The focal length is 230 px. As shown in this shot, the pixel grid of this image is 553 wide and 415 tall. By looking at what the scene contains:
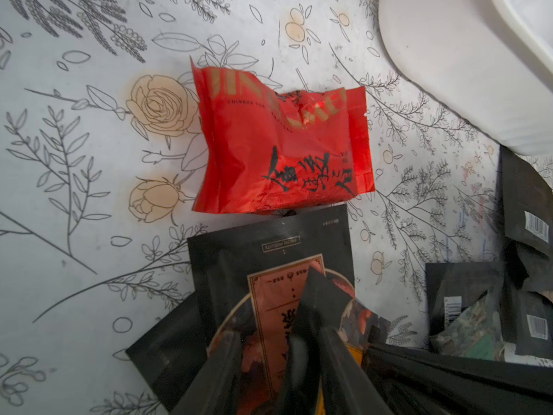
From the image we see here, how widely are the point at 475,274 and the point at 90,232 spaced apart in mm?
244

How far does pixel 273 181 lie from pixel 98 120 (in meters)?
0.07

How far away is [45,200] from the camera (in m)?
0.09

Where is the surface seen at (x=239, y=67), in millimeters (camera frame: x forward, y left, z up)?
(123, 19, 69)

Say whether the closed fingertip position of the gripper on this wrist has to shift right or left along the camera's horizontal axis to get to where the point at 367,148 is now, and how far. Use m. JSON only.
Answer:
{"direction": "right", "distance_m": 0.048}

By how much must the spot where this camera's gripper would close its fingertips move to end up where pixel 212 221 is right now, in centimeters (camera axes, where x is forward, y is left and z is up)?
(1.4, 3.0, 4.5)

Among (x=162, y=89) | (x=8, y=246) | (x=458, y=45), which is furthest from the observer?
(x=458, y=45)

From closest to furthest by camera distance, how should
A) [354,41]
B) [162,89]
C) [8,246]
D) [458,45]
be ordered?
1. [8,246]
2. [162,89]
3. [458,45]
4. [354,41]

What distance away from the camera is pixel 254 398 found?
0.09 meters

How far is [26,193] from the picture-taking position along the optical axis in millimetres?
84

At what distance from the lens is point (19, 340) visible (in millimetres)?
80

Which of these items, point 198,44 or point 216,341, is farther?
point 198,44

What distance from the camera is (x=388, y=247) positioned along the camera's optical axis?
15.3 centimetres

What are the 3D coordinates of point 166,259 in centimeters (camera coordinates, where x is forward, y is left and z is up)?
(10.0, 4.7, -2.1)

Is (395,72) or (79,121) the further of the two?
(395,72)

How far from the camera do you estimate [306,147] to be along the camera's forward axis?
0.339 ft

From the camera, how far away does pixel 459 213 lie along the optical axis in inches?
7.41

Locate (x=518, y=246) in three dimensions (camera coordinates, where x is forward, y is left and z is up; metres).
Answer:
(0.200, -0.209, -0.031)

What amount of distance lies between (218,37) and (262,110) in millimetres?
56

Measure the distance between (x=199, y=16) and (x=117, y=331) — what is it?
139 millimetres

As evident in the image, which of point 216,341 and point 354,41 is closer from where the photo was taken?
point 216,341

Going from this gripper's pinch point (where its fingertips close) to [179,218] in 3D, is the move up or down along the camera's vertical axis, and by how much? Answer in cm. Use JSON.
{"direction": "up", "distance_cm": 4.7}

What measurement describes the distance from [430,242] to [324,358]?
13.0 cm

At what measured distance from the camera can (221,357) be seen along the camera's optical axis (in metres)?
0.08

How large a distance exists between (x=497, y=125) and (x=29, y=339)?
311 mm

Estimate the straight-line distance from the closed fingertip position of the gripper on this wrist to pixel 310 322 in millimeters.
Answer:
16

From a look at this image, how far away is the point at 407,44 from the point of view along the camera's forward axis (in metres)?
0.15
